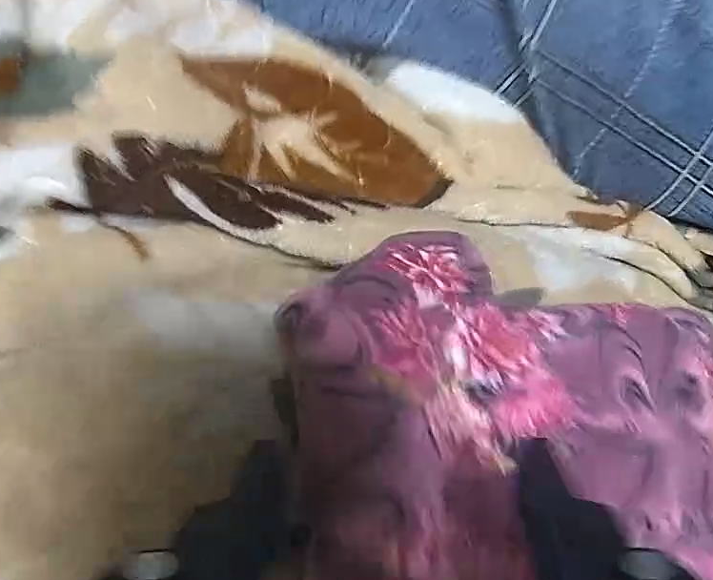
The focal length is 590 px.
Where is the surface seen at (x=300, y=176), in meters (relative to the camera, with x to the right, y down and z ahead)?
(-0.021, -0.043, 0.217)

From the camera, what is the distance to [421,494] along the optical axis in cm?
11.7

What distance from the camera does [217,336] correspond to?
0.592 feet

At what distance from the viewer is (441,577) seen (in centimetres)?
10.8

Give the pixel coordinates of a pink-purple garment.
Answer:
(524, 536)

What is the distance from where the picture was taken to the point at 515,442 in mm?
141

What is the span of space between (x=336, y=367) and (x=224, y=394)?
0.06 meters

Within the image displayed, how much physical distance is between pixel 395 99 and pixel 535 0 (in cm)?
8.7

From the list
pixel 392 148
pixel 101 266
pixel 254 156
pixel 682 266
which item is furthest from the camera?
pixel 682 266

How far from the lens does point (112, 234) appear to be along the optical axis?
17.3 cm

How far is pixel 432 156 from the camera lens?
0.26 meters

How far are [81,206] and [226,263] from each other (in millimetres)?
52

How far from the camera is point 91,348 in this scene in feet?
0.51

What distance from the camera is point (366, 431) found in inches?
4.80

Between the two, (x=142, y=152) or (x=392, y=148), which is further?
(x=392, y=148)

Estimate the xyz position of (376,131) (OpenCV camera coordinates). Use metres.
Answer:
(0.008, -0.069, 0.249)

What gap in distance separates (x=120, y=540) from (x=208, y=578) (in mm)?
74

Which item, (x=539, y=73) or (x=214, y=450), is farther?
(x=539, y=73)
